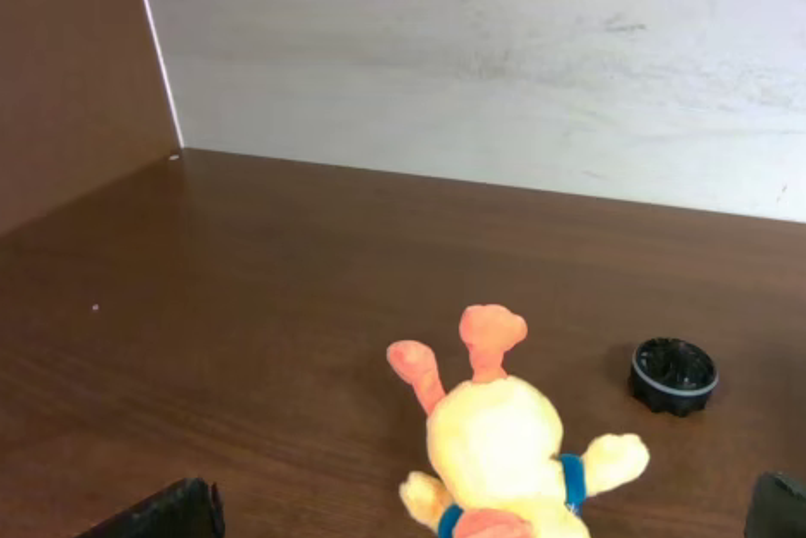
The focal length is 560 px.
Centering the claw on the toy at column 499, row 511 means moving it 0.005 m right and 0.103 m down.
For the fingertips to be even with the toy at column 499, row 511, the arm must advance 0.097 m.
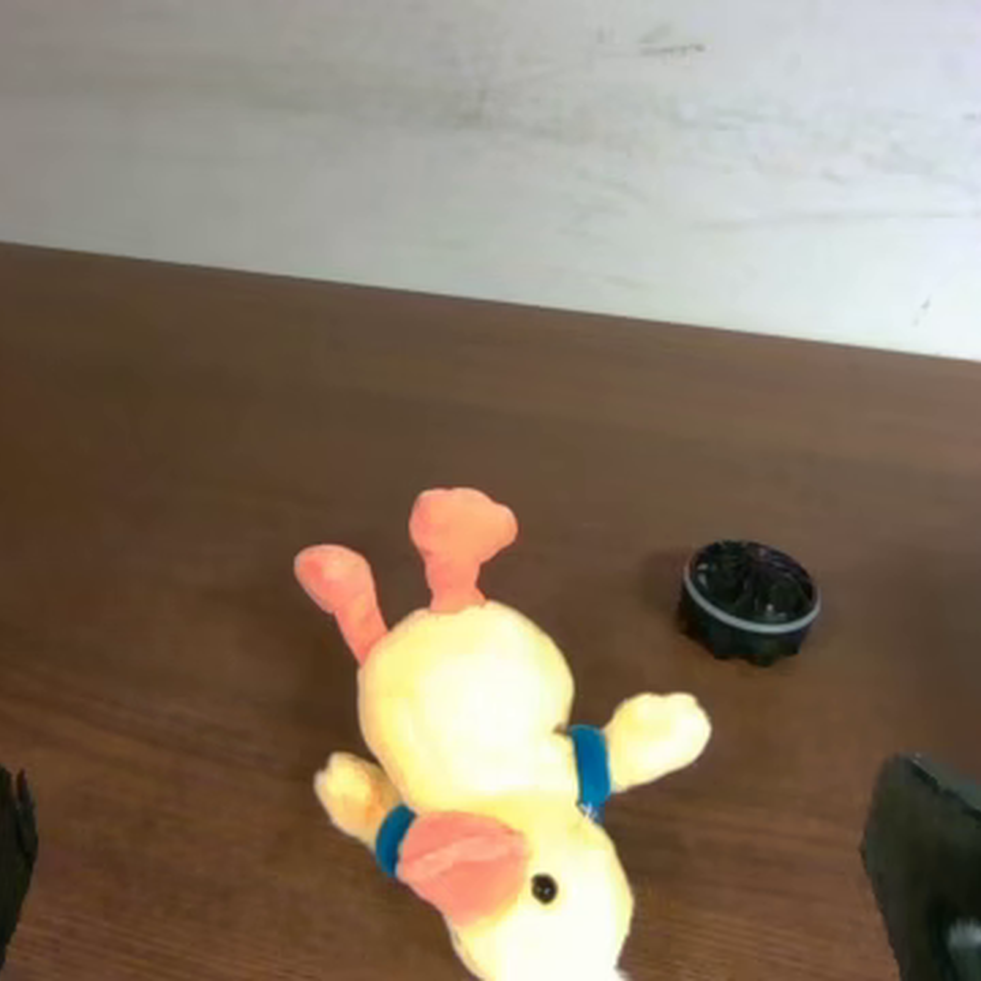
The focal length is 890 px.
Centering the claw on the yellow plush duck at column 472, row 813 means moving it 0.005 m right and 0.102 m down.
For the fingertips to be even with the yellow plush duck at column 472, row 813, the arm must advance 0.097 m.
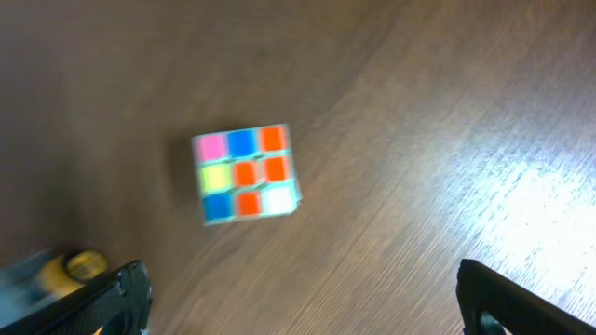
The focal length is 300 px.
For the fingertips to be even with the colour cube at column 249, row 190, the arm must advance 0.091 m.
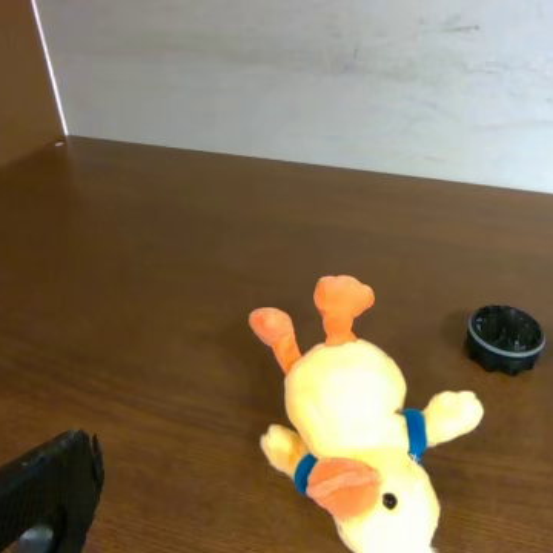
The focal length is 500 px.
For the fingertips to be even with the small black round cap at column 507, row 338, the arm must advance 0.229 m.
